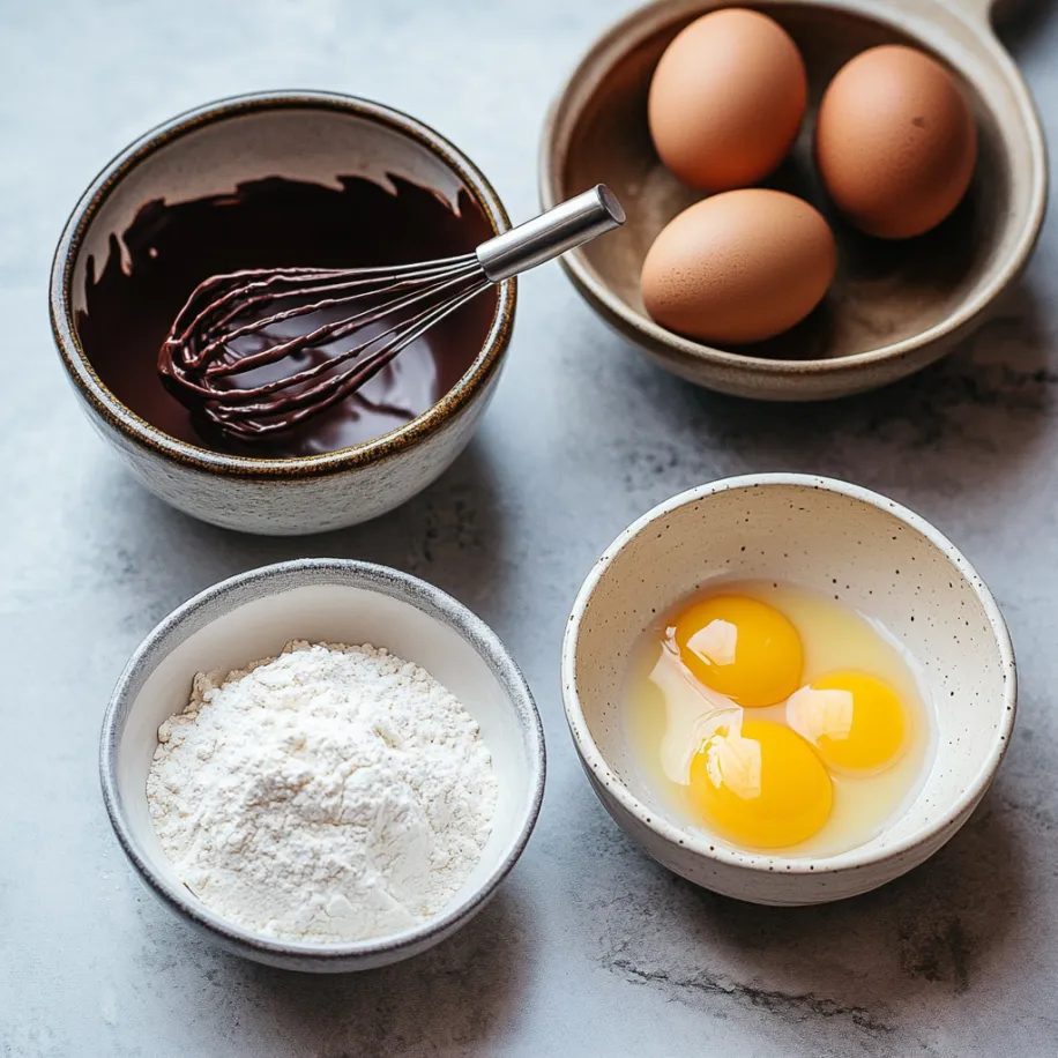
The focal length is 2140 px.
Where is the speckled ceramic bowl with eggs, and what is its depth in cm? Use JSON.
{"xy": [826, 564], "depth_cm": 65.7}
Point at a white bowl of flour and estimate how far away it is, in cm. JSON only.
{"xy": [322, 764], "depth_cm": 58.4}
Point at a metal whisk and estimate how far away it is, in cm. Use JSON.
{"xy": [349, 322], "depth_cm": 63.9}
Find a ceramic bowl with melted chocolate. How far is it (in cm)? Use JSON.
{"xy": [280, 221], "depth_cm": 69.7}
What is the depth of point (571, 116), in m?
0.709
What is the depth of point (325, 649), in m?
0.625
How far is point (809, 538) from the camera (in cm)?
65.5
